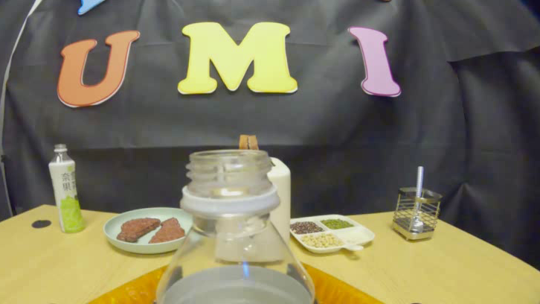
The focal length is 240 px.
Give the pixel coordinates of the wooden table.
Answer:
[0, 270]

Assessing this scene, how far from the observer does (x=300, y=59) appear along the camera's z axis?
64.9cm

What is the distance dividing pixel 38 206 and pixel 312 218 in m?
0.881

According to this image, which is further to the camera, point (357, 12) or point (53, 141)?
point (357, 12)

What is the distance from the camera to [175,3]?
60.1 cm

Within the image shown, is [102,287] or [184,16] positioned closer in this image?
[102,287]

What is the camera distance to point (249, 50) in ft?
2.059

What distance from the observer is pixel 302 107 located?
0.644 m

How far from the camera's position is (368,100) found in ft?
2.234

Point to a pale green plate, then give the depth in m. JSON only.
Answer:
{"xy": [119, 223], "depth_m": 0.415}

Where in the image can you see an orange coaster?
(344, 298)

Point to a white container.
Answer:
(283, 187)

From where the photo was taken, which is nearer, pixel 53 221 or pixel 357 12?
pixel 53 221

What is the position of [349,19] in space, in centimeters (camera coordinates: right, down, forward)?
(29.7, -53.7, 68.7)

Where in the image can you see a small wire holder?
(415, 212)

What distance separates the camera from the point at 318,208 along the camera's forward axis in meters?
0.655

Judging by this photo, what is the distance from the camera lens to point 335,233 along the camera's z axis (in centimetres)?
42.1

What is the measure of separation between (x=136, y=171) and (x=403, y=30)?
43.87 inches

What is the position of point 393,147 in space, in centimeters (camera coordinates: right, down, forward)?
(39.7, -2.3, 69.7)

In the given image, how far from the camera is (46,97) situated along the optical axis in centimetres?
51.4

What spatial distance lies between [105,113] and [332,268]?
2.292 ft

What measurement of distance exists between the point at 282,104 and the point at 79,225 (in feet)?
1.997

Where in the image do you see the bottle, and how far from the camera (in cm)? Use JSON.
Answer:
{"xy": [235, 301], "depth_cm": 6.9}
